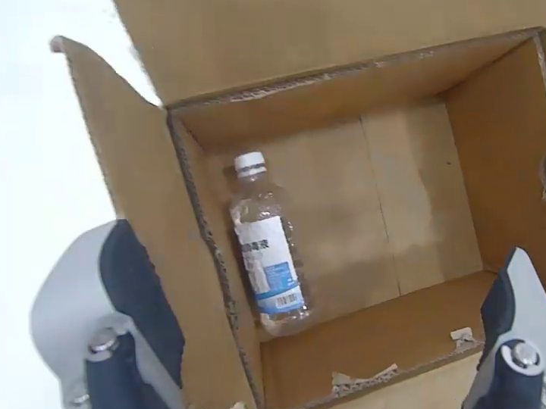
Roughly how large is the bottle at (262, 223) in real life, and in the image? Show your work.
Real size ≈ 19.1 cm
Opposite edges: (248, 152), (284, 334)
Apparent size = √((284 - 248)² + (334 - 152)²) = 186 px
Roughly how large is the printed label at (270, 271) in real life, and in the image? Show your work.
Real size ≈ 9.1 cm
Opposite edges: (257, 221), (282, 311)
Apparent size = √((282 - 257)² + (311 - 221)²) = 93 px
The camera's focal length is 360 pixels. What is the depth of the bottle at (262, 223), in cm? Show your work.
Depth = focal length · real size / apparent size = 360 · 19.1 / 186 = 37.0 cm
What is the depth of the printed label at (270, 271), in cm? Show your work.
Depth = focal length · real size / apparent size = 360 · 9.1 / 93 = 35.2 cm
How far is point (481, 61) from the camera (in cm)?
32.8
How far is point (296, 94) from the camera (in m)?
0.282
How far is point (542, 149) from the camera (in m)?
0.317
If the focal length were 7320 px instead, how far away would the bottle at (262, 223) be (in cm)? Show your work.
Depth = focal length · real size / apparent size = 7320 · 19.1 / 186 = 751.7 cm
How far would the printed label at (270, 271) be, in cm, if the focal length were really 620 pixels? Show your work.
Depth = focal length · real size / apparent size = 620 · 9.1 / 93 = 60.7 cm
